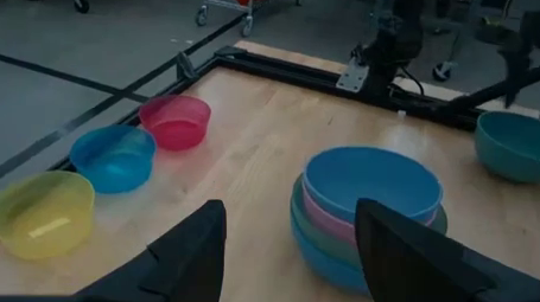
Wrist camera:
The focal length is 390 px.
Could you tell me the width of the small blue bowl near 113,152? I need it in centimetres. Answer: 11.3 cm
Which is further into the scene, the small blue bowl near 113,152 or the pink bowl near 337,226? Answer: the small blue bowl
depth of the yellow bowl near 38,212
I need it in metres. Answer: 0.486 m
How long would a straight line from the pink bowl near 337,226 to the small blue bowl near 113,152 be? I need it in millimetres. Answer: 377 mm
